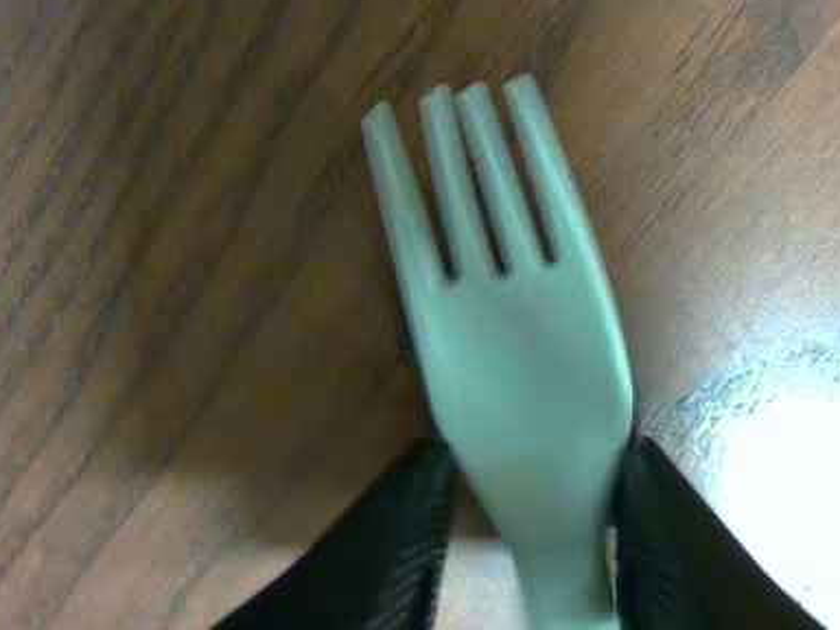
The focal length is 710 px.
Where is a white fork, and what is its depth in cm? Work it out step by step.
Pixel: (519, 335)
Edge pixels: (424, 384), (621, 332)
Span in the image = sqrt((621 - 424)^2 + (384 - 332)^2) = 204 px
Actual span: about 2.5 cm
Distance from the camera = focal length * actual span / span in the image = 710 * 2.5 / 204 = 8.7 cm
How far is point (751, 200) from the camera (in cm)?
9.0
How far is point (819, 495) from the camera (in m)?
0.097
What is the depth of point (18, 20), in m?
0.088
